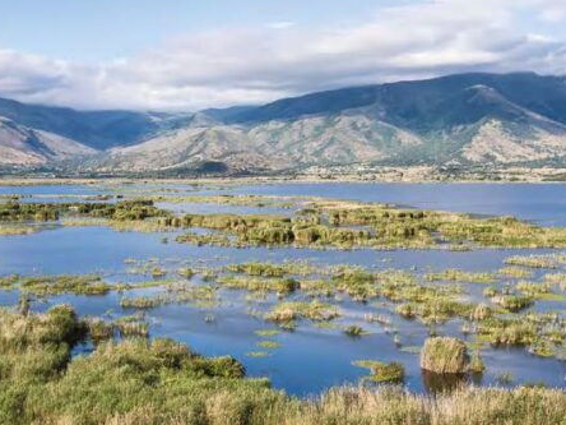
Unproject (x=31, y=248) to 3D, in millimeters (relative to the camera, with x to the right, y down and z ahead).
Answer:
(-25335, 3667, 71608)

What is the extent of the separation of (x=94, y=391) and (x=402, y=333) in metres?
18.6

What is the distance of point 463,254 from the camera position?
221 feet

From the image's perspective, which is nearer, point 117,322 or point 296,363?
point 296,363

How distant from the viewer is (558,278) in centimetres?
5286

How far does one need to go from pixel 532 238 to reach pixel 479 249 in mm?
10425

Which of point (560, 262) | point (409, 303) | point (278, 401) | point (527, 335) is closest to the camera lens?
point (278, 401)

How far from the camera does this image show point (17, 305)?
40.9 metres

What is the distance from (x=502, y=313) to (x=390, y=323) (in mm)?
6863

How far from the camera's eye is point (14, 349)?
93.1 feet

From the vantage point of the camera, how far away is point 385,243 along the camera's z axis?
75.5 m

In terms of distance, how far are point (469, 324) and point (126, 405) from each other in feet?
73.9

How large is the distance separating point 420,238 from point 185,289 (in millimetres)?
37904

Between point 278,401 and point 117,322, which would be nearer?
point 278,401

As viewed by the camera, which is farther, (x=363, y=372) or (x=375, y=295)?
(x=375, y=295)

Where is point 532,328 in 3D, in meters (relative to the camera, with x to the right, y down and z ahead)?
(12.51, 5.88, 36.33)

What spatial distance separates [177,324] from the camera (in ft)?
124

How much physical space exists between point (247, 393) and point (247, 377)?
5.29 m

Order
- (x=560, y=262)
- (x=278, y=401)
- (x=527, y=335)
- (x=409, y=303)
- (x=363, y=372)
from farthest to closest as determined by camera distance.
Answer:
1. (x=560, y=262)
2. (x=409, y=303)
3. (x=527, y=335)
4. (x=363, y=372)
5. (x=278, y=401)

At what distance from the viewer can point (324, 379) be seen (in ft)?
93.9

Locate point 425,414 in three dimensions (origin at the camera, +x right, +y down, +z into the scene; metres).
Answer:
(3.93, 5.61, 19.95)

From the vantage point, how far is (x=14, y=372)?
2484 cm

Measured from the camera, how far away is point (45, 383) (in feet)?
77.4
